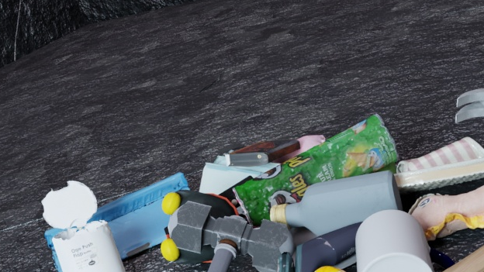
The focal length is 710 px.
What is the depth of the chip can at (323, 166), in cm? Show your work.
Edges: (239, 214), (392, 137)
Physical size across the line of sight ~ 23.0 cm
Apparent size = sqrt((392 - 239)**2 + (214 - 137)**2) = 171 px
Distance from the camera = focal length * physical size / apparent size = 710 * 23.0 / 171 = 95.5 cm
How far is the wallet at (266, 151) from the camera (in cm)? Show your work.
Edges: (226, 158), (300, 147)
Physical size across the line of sight ~ 11.1 cm
Apparent size = sqrt((300 - 226)**2 + (158 - 147)**2) = 75 px
Distance from the camera = focal length * physical size / apparent size = 710 * 11.1 / 75 = 105.1 cm
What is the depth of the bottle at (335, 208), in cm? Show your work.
Edges: (271, 220), (395, 181)
Physical size across the line of sight ~ 16.3 cm
Apparent size = sqrt((395 - 271)**2 + (220 - 181)**2) = 130 px
Distance from the camera = focal length * physical size / apparent size = 710 * 16.3 / 130 = 89.0 cm
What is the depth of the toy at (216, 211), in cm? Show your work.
Edges: (162, 210), (237, 210)
Physical size across the line of sight ~ 10.1 cm
Apparent size = 237 - 162 = 75 px
Distance from the camera = focal length * physical size / apparent size = 710 * 10.1 / 75 = 95.6 cm
